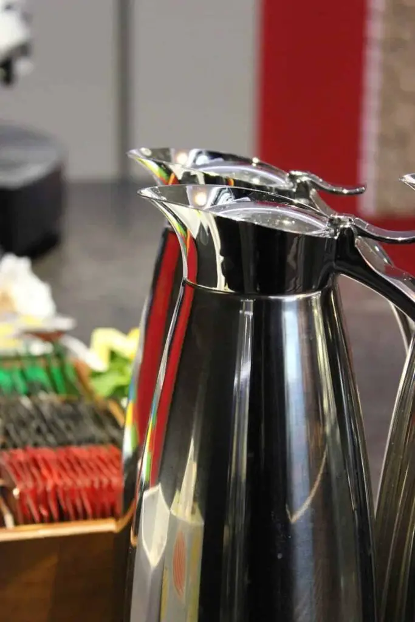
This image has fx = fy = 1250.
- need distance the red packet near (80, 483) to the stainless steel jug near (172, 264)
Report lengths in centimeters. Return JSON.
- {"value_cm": 18.0}
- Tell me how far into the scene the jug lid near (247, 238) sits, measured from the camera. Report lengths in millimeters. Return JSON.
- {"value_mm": 604}
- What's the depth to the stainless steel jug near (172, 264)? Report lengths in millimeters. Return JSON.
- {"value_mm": 732}
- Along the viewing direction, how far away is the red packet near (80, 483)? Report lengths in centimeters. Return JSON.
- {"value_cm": 82.5}
